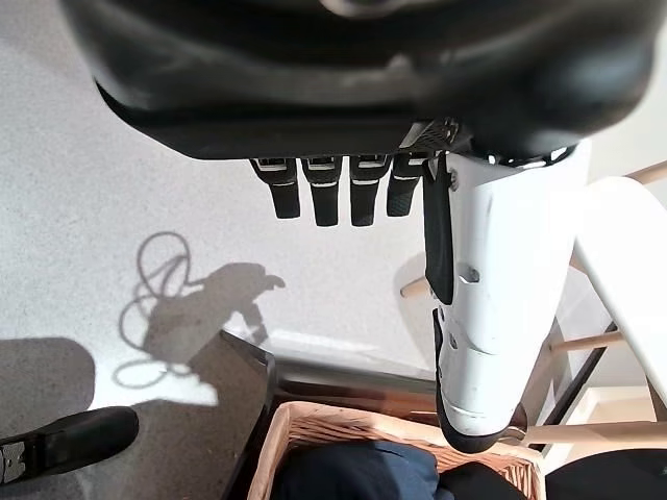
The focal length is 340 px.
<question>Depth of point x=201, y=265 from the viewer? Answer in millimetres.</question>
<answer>Approximately 577 millimetres</answer>
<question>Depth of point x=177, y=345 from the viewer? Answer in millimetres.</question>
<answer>Approximately 519 millimetres</answer>
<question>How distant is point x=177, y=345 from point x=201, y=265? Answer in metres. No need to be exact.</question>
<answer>Approximately 0.13 metres</answer>
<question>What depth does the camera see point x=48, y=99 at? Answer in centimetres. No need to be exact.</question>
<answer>Approximately 56 centimetres</answer>
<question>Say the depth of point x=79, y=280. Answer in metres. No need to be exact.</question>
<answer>Approximately 0.49 metres</answer>
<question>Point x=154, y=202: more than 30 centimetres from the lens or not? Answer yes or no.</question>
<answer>Yes</answer>
